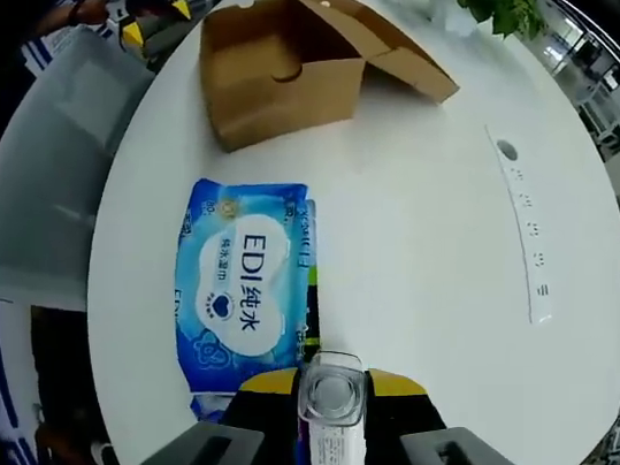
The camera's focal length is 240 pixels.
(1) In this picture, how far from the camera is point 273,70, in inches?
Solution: 11.9 in
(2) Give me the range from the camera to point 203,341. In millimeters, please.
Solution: 165 mm
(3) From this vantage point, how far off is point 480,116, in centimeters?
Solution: 28.4 cm
